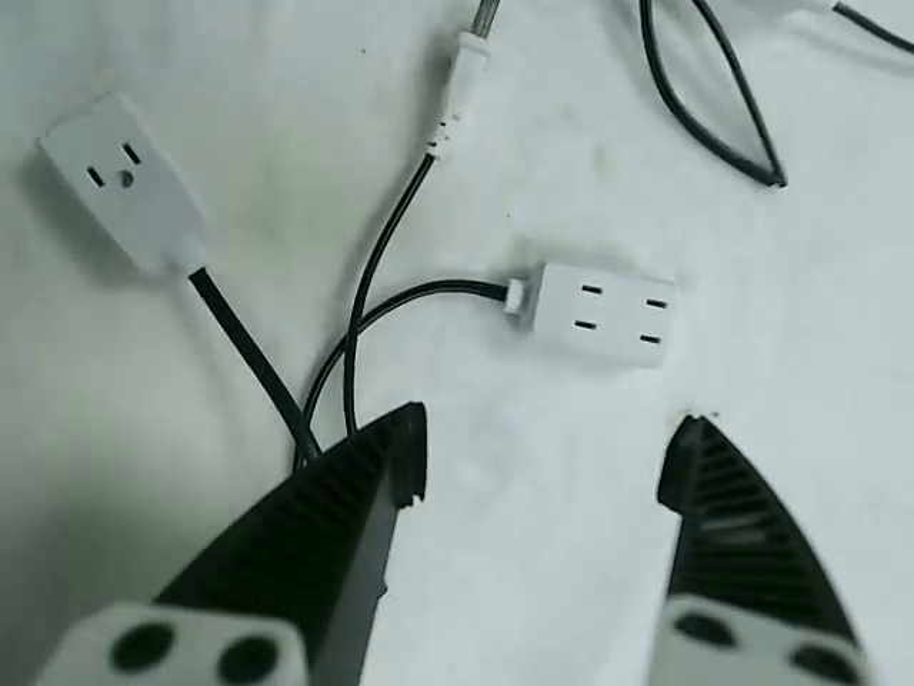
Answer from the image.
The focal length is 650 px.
To get to the small loose plug located at (x=466, y=73), must the three-hole socket located at (x=122, y=180) move right or left in the picture?
right

With respect to the white double outlet socket located at (x=600, y=315), is the three-hole socket located at (x=122, y=180) on the right or the left as seen in the photo?
left

Is the width of the white double outlet socket located at (x=600, y=315) too great for fingers that open to 4 cm?
no

If the white double outlet socket located at (x=600, y=315) were slid to the three-hole socket located at (x=122, y=180), which way would it move in the image, down or up?
up

Considering only the image's vertical axis, to reach the small loose plug located at (x=466, y=73), which way does the three-hole socket located at (x=122, y=180) need to move?
up

